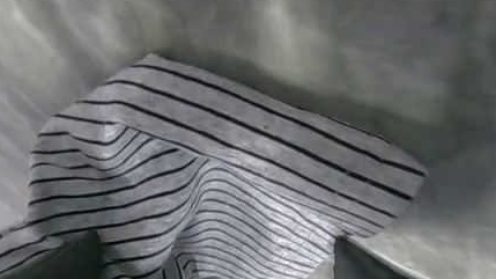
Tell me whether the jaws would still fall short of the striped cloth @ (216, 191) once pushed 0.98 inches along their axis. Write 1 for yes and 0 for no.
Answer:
0
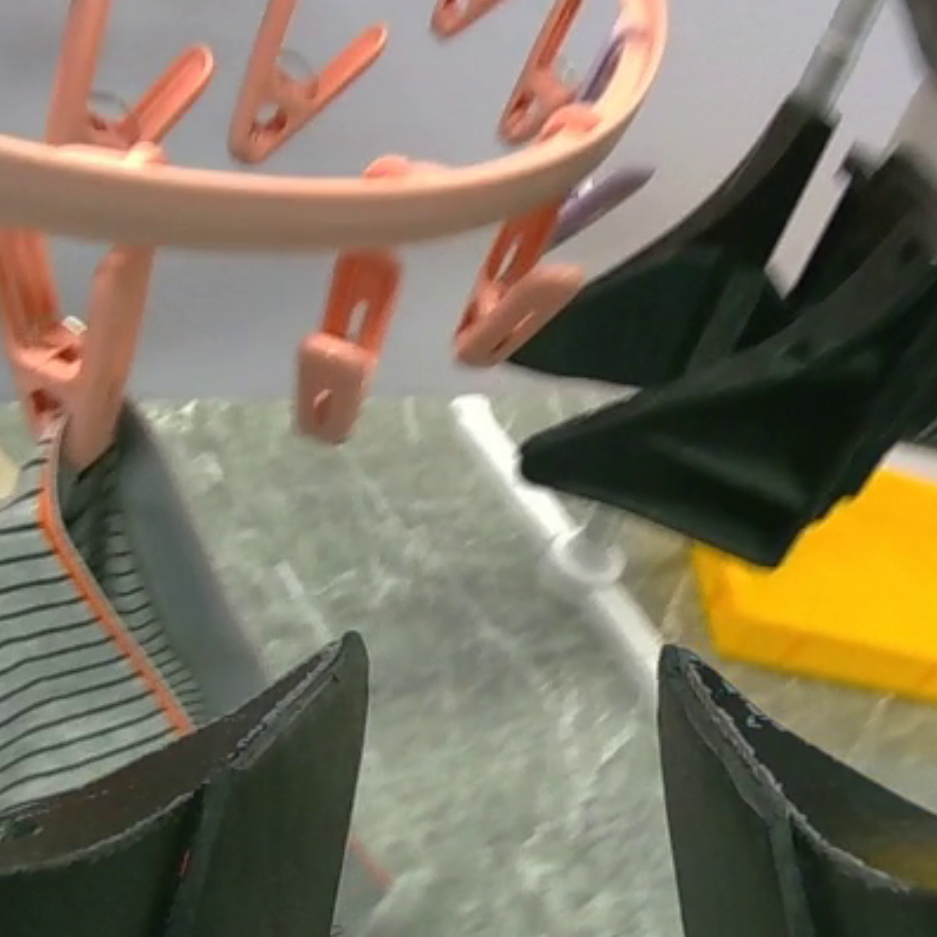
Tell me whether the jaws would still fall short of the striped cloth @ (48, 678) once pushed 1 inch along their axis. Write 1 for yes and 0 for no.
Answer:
1
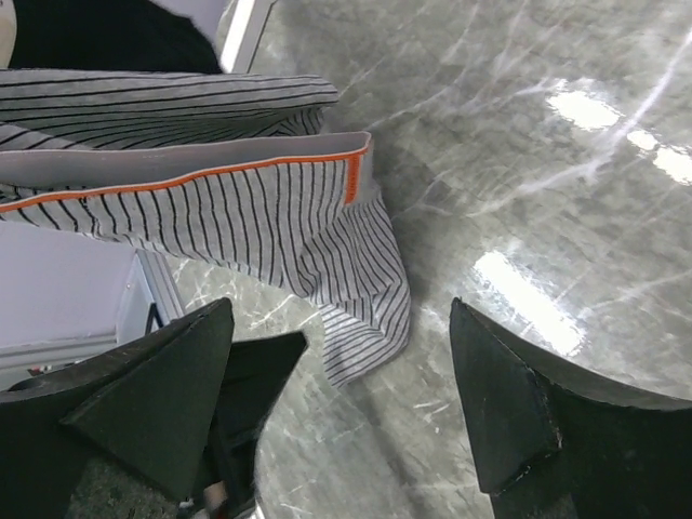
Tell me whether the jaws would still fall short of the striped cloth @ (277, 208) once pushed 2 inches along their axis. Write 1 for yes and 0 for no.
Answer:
1
